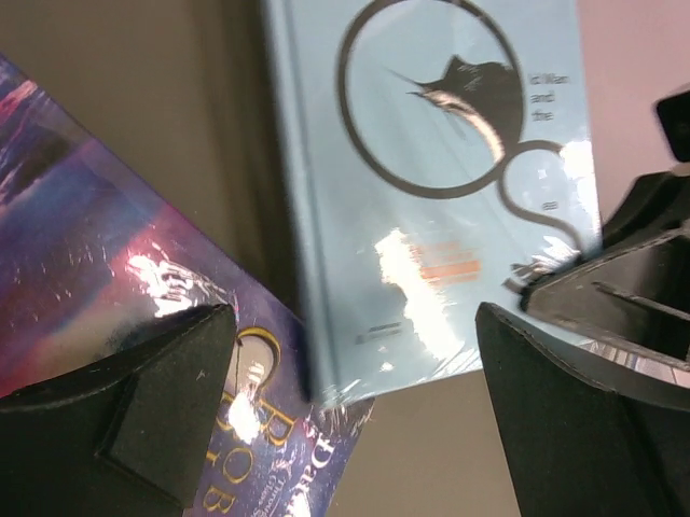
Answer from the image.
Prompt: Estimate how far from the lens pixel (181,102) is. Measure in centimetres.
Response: 15.7 centimetres from the camera.

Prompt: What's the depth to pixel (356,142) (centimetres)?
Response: The depth is 16.6 centimetres.

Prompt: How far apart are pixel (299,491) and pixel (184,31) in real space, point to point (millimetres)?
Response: roughly 185 millimetres

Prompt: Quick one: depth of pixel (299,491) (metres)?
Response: Depth: 0.167 metres.

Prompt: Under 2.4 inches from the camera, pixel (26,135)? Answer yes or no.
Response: No

